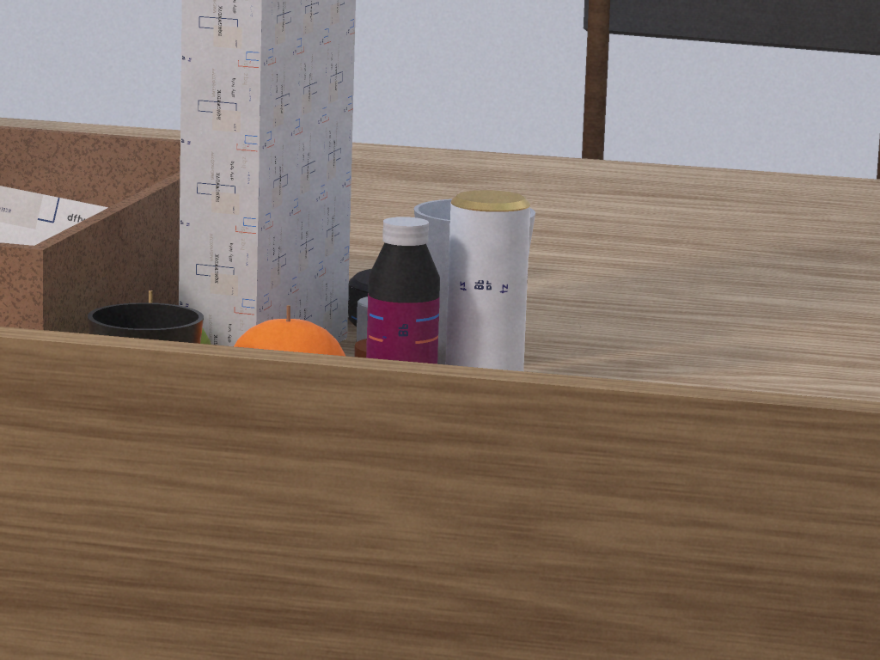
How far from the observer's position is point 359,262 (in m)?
2.263

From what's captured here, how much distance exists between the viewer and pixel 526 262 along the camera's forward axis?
6.092ft

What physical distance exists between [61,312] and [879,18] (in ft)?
6.057

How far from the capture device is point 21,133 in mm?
2125

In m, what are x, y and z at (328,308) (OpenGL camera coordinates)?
(-0.079, 0.015, -1.968)

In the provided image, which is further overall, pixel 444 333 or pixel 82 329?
pixel 444 333

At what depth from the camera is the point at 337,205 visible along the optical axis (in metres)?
1.963

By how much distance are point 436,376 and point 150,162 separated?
0.827 metres

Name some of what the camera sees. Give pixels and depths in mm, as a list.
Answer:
- bottle (404, 296): 1814 mm

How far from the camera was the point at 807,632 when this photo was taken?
131.0cm

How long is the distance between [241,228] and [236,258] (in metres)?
0.021

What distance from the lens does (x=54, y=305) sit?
5.716 ft

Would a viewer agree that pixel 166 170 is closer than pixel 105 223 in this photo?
No

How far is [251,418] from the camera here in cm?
134.5

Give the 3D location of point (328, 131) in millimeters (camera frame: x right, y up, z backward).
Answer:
(-77, 137, -1929)

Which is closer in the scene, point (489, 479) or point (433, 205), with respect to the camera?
point (489, 479)

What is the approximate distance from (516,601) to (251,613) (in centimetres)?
13.4

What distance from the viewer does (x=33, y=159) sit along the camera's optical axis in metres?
2.127
